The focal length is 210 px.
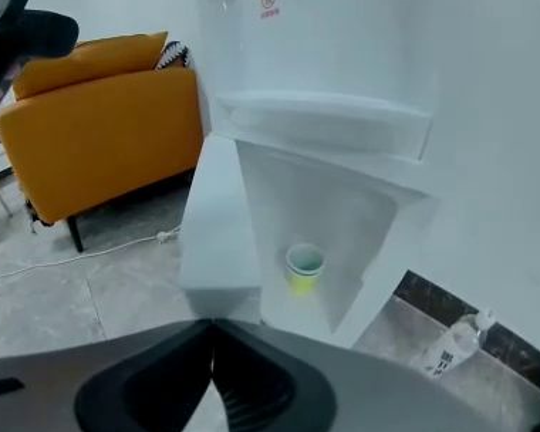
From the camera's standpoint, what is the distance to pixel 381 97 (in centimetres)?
17.8

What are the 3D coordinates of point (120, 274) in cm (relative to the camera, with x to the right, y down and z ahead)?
(-43.3, 18.0, 51.8)

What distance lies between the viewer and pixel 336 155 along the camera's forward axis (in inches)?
7.80

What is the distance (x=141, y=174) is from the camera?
663mm

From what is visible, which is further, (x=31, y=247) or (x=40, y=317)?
(x=31, y=247)

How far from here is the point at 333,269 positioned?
17.06 inches

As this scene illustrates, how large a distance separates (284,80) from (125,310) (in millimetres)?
586

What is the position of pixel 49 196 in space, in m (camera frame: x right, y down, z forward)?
(-0.654, -0.062, 0.428)

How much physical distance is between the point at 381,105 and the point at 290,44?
124 mm

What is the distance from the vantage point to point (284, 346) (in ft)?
0.27

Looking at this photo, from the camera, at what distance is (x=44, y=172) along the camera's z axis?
0.40 meters

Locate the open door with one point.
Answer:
(220,215)

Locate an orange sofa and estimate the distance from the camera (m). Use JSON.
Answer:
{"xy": [108, 121], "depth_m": 0.504}

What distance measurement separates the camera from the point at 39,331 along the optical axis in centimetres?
31.0

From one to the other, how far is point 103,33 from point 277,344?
1961mm

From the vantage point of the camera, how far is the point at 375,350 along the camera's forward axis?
1.403 feet

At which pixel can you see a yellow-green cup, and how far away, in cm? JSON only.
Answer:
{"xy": [304, 269], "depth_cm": 42.7}

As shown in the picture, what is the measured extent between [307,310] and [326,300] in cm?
4.2

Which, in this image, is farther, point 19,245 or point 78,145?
point 19,245

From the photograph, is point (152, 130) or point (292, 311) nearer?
point (292, 311)
